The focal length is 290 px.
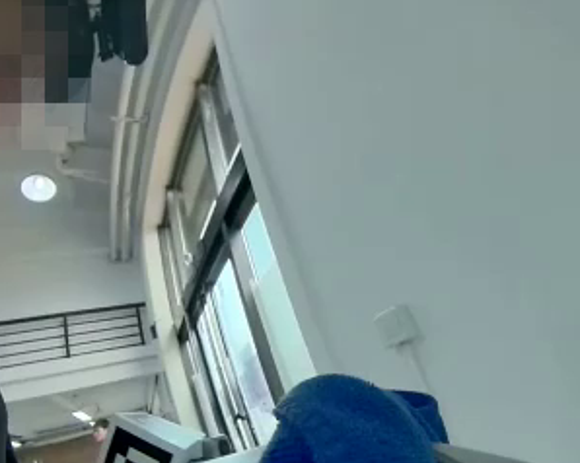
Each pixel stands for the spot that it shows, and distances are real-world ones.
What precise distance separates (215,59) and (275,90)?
2405 millimetres

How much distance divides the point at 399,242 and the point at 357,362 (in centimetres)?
35.9

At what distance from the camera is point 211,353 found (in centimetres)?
277.0

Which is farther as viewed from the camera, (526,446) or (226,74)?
(226,74)

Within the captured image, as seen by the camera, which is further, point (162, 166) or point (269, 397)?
point (162, 166)

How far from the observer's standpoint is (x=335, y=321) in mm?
820

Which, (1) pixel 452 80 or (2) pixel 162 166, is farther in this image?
(2) pixel 162 166

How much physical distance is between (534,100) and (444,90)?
19.9 cm

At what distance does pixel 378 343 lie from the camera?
2.225ft

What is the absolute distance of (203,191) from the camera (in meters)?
3.36

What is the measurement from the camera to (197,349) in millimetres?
3110

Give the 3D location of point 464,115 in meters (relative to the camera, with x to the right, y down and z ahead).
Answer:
(0.338, -0.254, 0.531)

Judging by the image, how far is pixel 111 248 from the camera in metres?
5.09

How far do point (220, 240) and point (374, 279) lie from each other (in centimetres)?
183.5

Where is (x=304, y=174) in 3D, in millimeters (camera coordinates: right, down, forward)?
(45, -190, 990)

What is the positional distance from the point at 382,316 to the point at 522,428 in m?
0.40

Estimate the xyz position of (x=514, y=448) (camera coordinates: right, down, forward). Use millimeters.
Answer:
(417, 403, 346)

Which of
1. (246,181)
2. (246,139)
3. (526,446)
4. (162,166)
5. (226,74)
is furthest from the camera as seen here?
(162,166)

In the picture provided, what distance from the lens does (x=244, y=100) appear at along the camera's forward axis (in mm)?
1460

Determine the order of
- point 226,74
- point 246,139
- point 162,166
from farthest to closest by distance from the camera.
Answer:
point 162,166, point 226,74, point 246,139

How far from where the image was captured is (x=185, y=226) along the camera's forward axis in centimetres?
391.6

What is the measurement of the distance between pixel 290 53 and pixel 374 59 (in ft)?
1.62

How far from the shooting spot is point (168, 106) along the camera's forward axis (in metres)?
3.38
